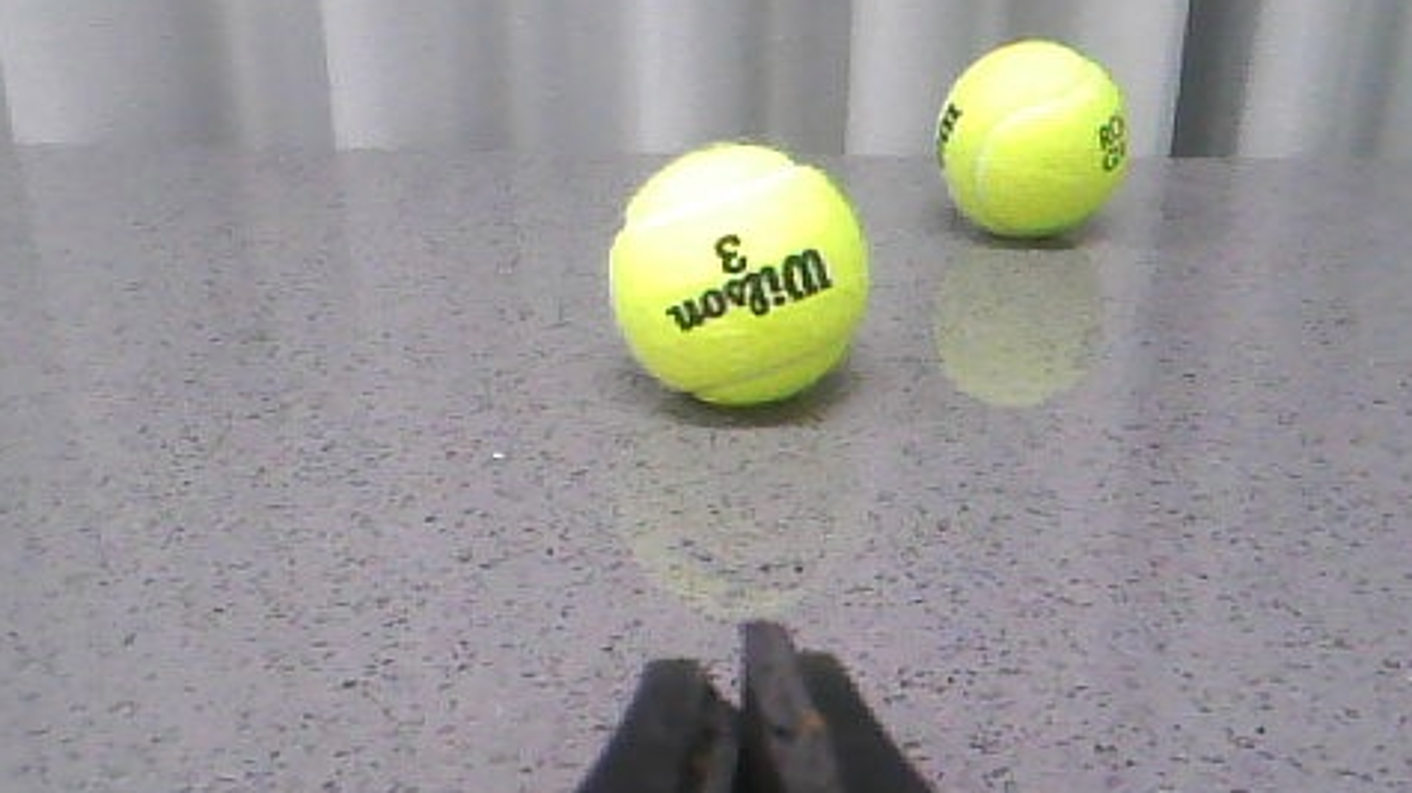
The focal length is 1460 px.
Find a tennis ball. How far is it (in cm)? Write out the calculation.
Pixel: (1032, 123)
Edges: (1031, 43), (1031, 236)
Apparent size = 236 - 43 = 193 px
Real size ≈ 6.3 cm
Depth = focal length × real size / apparent size = 1460 × 6.3 / 193 = 47.7 cm
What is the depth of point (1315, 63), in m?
0.61
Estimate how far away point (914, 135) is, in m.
0.61
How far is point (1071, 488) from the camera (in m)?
0.34
